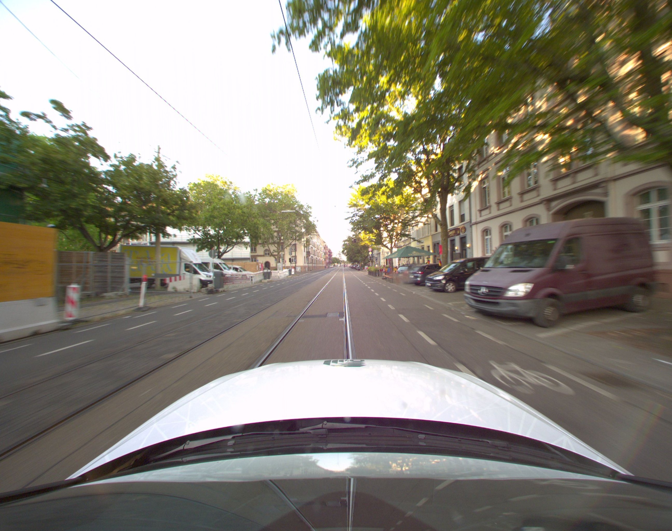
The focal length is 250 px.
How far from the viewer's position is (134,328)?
23.2 feet

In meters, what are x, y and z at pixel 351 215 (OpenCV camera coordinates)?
(1.49, -6.34, 33.09)

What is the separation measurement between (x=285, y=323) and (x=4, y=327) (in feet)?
23.1

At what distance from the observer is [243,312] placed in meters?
8.82

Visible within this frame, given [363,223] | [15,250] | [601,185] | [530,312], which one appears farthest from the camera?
[363,223]

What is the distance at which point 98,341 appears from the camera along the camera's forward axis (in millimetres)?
5928

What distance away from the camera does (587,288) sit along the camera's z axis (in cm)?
623

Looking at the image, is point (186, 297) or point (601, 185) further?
point (186, 297)

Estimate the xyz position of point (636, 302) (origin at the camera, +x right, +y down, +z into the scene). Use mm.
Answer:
(7955, 1019, 6765)

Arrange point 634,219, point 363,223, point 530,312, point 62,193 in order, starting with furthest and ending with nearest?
point 363,223
point 62,193
point 634,219
point 530,312

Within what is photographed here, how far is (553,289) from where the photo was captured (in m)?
5.93

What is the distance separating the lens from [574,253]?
6573 mm

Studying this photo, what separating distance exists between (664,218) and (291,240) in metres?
63.1

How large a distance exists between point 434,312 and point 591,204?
969 cm

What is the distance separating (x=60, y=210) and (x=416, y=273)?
18.9 metres

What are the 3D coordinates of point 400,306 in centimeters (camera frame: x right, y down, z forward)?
(220, 156, 927)

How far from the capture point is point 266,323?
22.5ft

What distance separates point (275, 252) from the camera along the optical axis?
2628 inches

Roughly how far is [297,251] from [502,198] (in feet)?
180

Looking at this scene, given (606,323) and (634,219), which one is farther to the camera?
(634,219)

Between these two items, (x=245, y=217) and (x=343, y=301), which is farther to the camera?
(x=245, y=217)

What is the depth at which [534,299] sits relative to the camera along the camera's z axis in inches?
227

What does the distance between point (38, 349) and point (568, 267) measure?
12005mm
